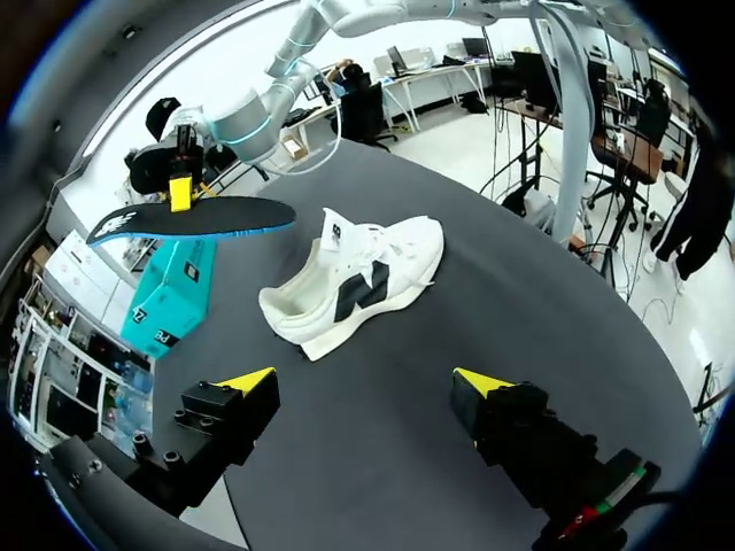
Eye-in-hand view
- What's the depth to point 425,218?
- 0.357 m
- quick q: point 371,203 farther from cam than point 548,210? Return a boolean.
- false
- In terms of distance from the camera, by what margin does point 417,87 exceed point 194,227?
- 2.629 m
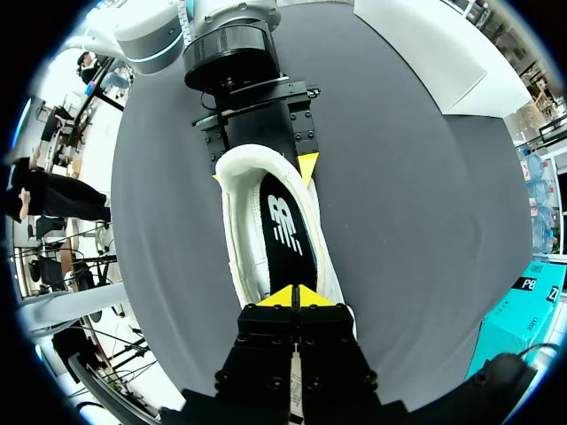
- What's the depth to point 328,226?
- 0.216 m
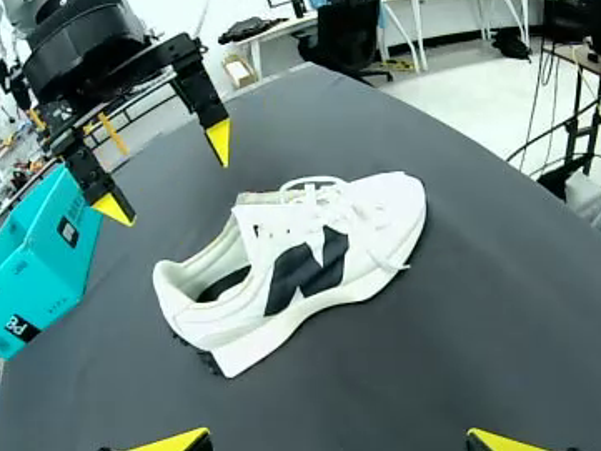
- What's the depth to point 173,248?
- 0.518 m
